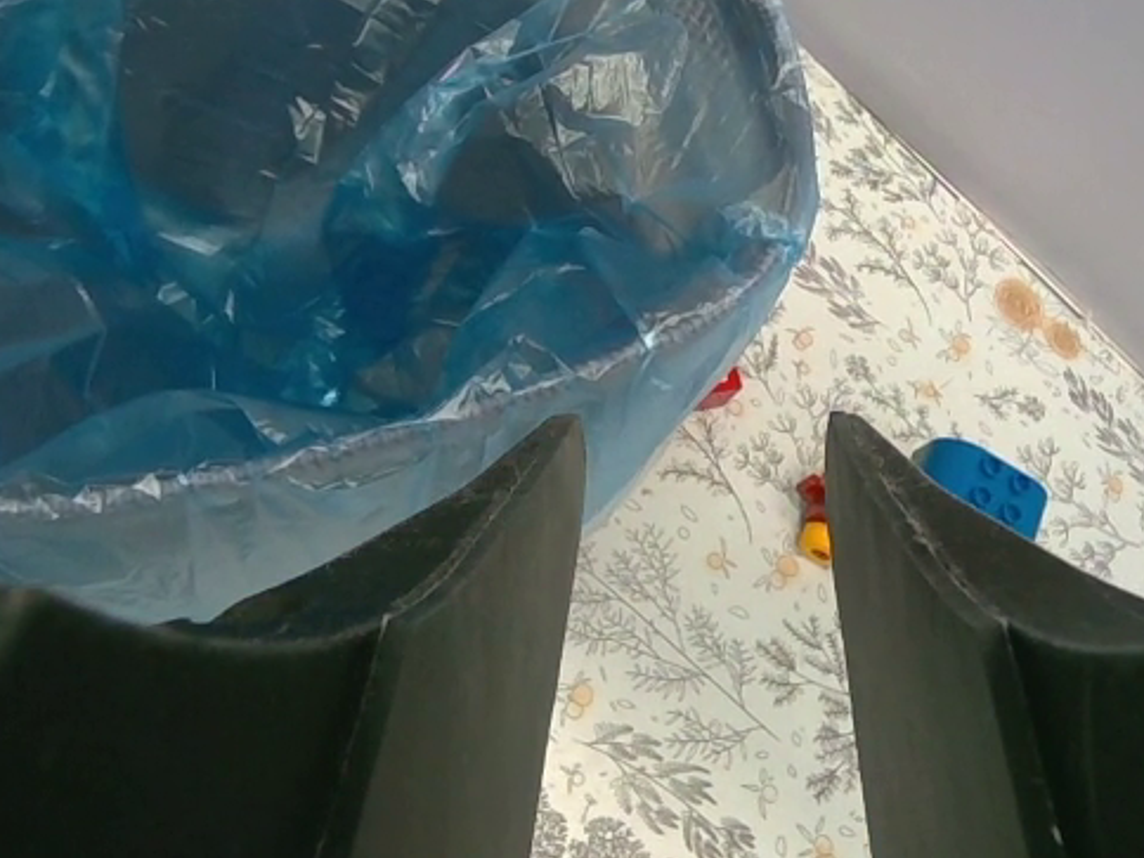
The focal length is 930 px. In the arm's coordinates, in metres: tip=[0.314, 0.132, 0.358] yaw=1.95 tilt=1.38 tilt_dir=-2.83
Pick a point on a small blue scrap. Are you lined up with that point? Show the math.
Small blue scrap: pixel (982, 481)
Going straight down, the gripper lands at: (467, 682)
Offset right in the picture ≈ 0.208 m
Offset up in the picture ≈ 0.083 m
Picture right, in the arm's axes = (cos(yaw), sin(yaw)) = (cos(1.95), sin(1.95)) = (-0.370, 0.929)
Picture up, in the arm's axes = (-sin(yaw), cos(yaw)) = (-0.929, -0.370)
Move = offset right × picture right + offset up × picture up = 0.208 × (-0.370, 0.929) + 0.083 × (-0.929, -0.370) = (-0.154, 0.163) m
New position = tip + move = (0.314, 0.132) + (-0.154, 0.163) = (0.160, 0.295) m
Distance to move = √((-0.154)² + 0.163²) = 0.224 m
Lined up (within 0.02 m)? 0.224 ≥ 0.02, so no
